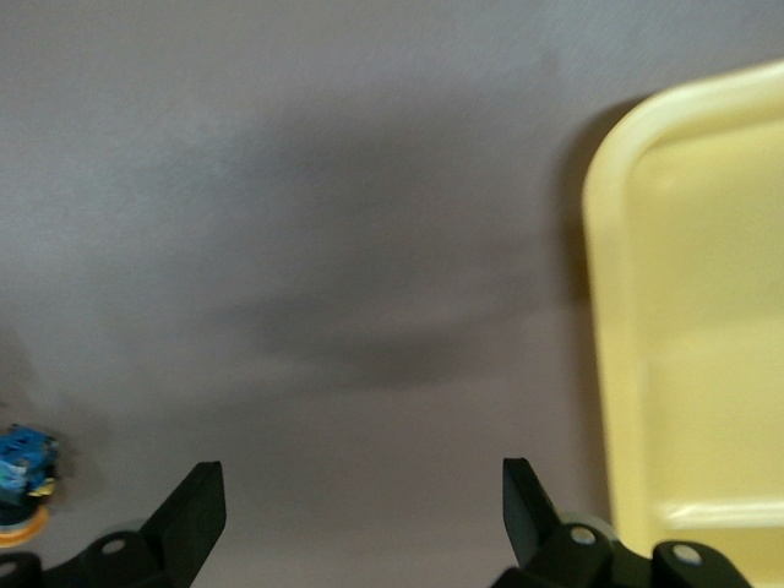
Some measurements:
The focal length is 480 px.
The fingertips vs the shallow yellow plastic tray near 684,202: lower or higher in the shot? The fingertips are lower in the shot.
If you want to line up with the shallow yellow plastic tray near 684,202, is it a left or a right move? Right.
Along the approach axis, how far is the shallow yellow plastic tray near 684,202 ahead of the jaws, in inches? Looks like 2 inches.
